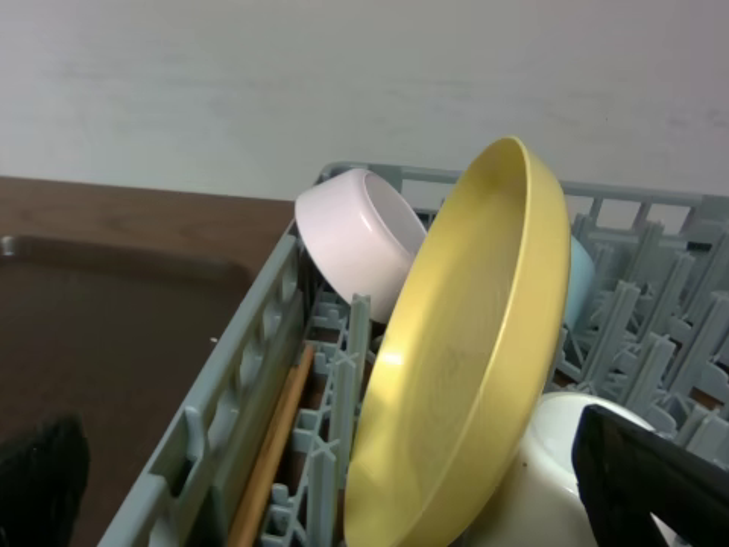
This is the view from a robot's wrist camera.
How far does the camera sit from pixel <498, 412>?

136 millimeters

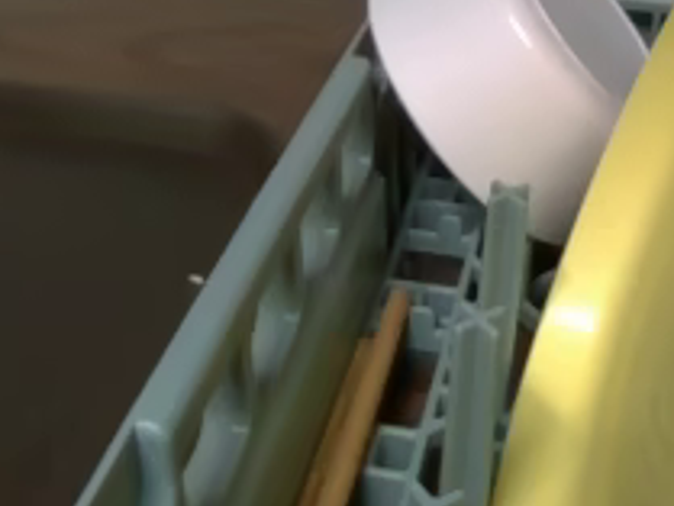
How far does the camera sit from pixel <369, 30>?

341 millimeters

